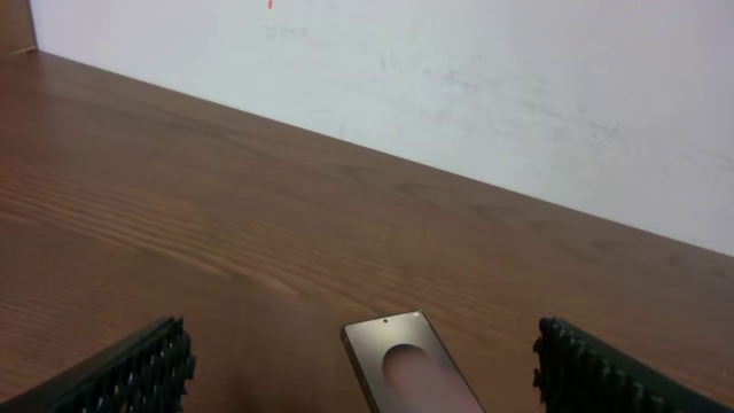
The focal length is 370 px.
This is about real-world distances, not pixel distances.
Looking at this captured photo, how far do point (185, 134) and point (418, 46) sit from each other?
343 millimetres

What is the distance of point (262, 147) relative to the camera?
516 millimetres

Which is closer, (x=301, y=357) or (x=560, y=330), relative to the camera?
(x=560, y=330)

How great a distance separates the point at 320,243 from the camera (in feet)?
1.24

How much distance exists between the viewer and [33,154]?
0.37 metres

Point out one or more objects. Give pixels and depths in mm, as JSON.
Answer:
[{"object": "pale wall", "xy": [459, 69], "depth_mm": 548}]

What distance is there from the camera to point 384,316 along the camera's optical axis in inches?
12.64

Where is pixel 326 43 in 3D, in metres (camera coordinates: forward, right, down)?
(0.543, -0.064, -0.240)

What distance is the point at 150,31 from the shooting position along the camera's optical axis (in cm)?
55.0

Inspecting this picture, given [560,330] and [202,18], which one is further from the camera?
[202,18]

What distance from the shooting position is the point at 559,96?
557mm

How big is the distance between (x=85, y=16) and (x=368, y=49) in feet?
1.39

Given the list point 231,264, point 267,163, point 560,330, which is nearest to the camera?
point 560,330

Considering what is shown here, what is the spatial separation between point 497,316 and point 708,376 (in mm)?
228

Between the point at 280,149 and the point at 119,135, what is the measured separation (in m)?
0.19

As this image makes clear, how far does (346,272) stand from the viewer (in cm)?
35.4

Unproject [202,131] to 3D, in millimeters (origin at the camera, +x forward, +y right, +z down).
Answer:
(506, -229, -103)

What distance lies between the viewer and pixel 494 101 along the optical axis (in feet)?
1.86
